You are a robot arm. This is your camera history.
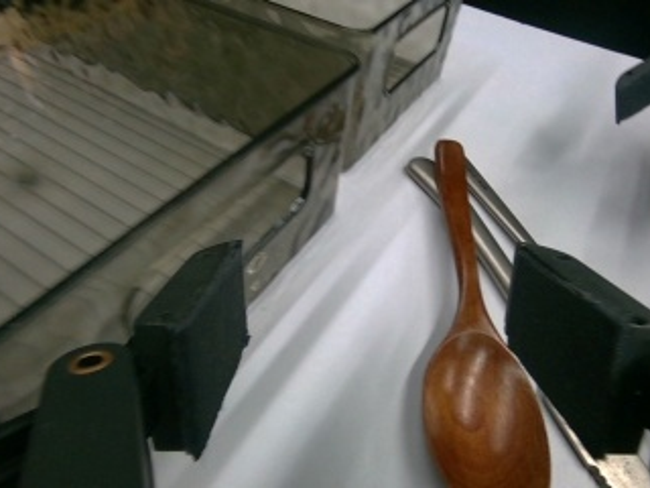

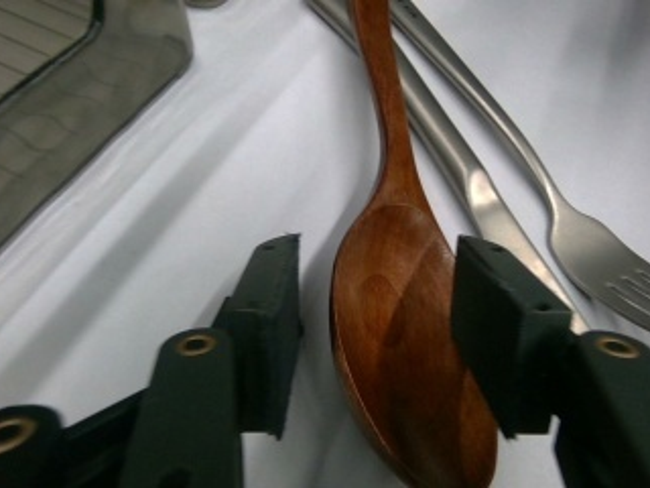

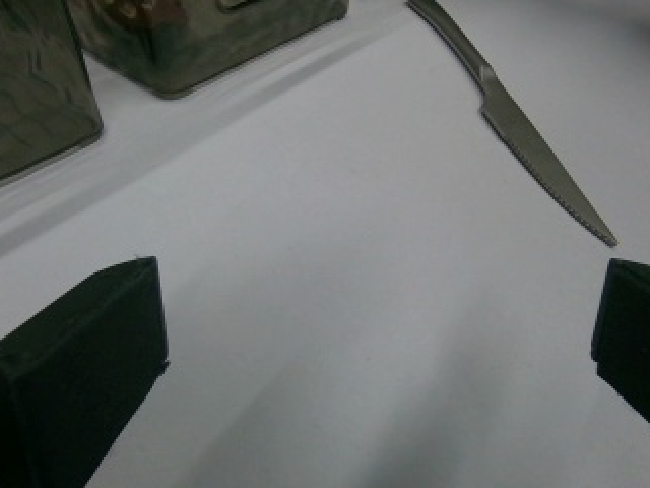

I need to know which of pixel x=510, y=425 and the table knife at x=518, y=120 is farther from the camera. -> the table knife at x=518, y=120
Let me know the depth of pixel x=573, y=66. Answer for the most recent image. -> roughly 0.280 m
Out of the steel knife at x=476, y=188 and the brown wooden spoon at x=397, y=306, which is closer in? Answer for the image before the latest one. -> the brown wooden spoon
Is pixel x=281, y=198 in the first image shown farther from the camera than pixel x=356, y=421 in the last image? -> yes
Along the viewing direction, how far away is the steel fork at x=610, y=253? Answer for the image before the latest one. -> roughly 0.125 m
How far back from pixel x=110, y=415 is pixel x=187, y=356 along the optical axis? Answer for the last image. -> roughly 0.063 m
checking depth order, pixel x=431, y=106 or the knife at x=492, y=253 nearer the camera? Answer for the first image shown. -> the knife at x=492, y=253
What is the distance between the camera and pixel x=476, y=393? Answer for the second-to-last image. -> roughly 0.082 m
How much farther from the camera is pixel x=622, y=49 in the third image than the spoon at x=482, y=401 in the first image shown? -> 0.162 m
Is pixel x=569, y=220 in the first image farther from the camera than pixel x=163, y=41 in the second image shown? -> yes
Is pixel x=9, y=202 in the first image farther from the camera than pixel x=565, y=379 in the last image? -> yes
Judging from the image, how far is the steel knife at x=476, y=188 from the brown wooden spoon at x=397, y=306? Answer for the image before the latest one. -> roughly 0.059 m
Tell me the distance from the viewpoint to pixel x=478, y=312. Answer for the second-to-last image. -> roughly 0.079 m
